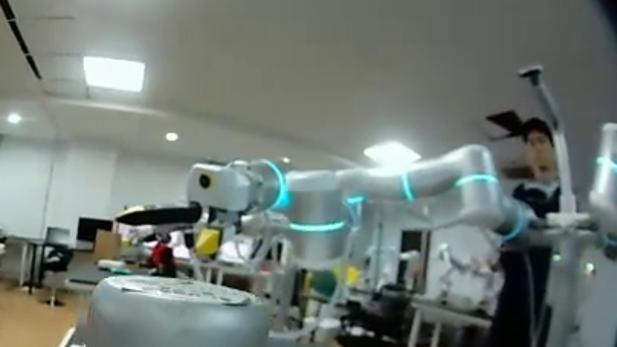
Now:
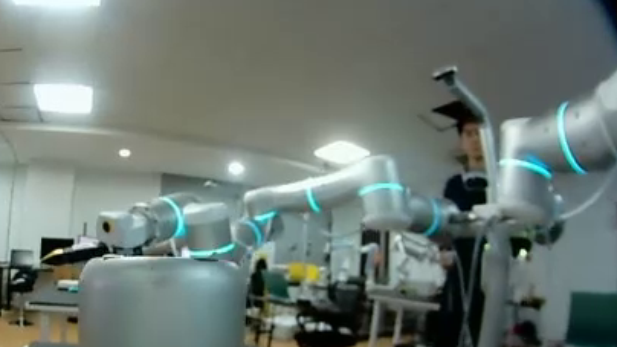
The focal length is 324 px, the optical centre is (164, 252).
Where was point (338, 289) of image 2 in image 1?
[382, 294]
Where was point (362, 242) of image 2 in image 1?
[402, 248]
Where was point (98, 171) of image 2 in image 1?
[142, 154]
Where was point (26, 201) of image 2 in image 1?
[66, 179]
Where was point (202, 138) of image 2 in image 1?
[252, 127]
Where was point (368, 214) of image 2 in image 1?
[467, 207]
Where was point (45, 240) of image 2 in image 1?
[83, 220]
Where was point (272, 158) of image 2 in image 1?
[320, 153]
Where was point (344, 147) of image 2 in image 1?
[394, 148]
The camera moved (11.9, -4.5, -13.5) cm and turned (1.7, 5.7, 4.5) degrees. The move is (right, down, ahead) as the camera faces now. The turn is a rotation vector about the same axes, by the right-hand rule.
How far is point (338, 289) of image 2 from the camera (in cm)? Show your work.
Match in image 1: (382, 294)
Lens distortion: too large to triangulate
Depth ≈ 283.6 cm
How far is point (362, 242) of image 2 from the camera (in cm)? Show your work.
Match in image 1: (402, 248)
Lens distortion: too large to triangulate
Depth ≈ 509.9 cm
